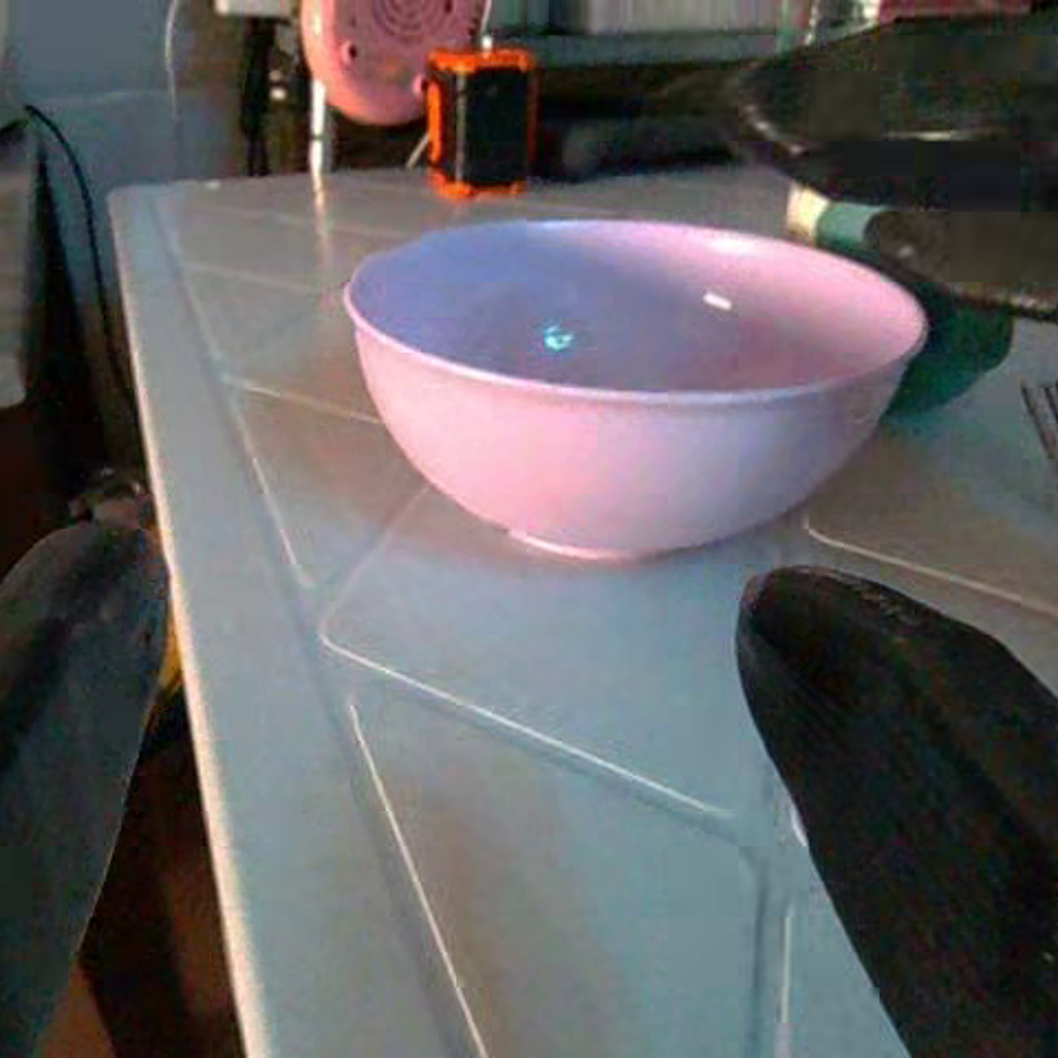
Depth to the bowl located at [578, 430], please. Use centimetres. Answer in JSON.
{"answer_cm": 18.6}

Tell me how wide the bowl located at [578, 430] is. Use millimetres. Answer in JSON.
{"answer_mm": 121}

